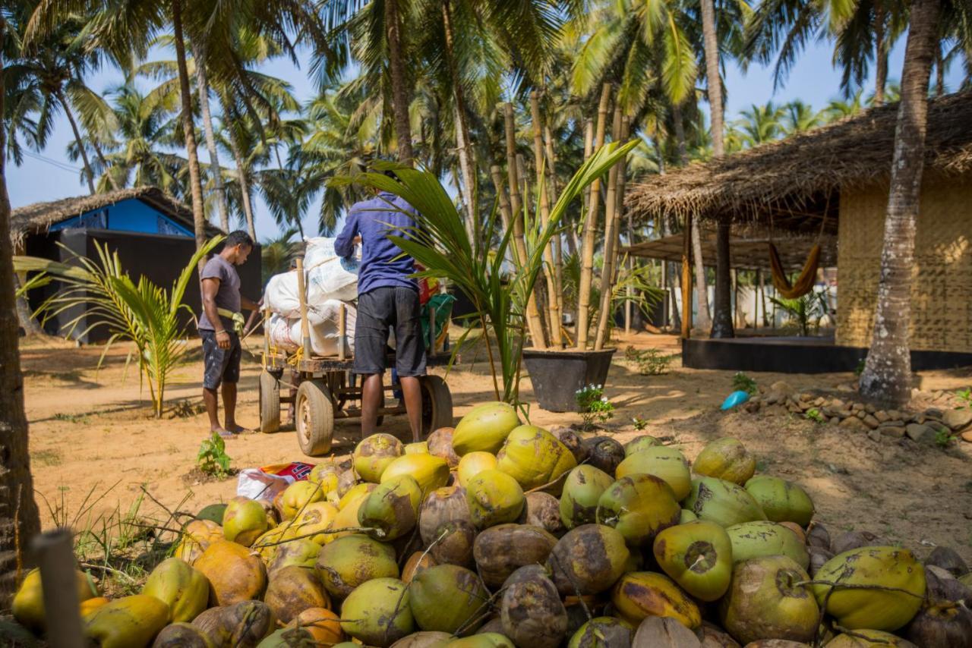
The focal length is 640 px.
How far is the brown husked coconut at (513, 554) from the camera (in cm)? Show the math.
Edges: (473, 544), (556, 543)
Actual span ≈ 19.1 cm
Apparent span = √((556 - 473)² + (544 - 543)²) = 83 px
Depth = focal length × actual span / apparent span = 640 × 19.1 / 83 = 147.3 cm
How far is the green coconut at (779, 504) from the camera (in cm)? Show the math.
Edges: (744, 488), (814, 504)
Actual span ≈ 21.2 cm
Apparent span = √((814 - 744)² + (504 - 488)²) = 72 px
Depth = focal length × actual span / apparent span = 640 × 21.2 / 72 = 188.4 cm
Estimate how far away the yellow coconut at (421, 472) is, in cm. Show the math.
Edges: (387, 466), (447, 483)
Actual span ≈ 17.8 cm
Apparent span = √((447 - 387)² + (483 - 466)²) = 62 px
Depth = focal length × actual span / apparent span = 640 × 17.8 / 62 = 183.7 cm
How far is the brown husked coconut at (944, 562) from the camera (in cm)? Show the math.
Edges: (928, 553), (969, 570)
Actual span ≈ 12.7 cm
Apparent span = √((969 - 928)² + (570 - 553)²) = 44 px
Depth = focal length × actual span / apparent span = 640 × 12.7 / 44 = 184.7 cm
